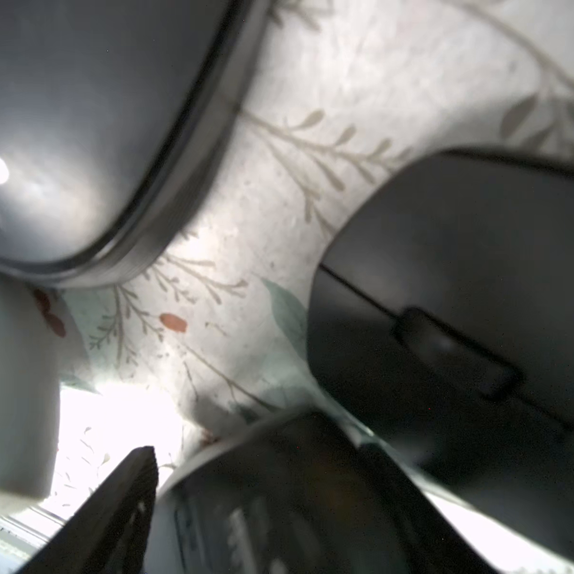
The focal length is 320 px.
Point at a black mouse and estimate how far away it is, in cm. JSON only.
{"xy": [521, 305], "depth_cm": 4.5}
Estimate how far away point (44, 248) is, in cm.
5.4
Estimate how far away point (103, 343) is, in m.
0.102
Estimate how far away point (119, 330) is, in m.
0.098
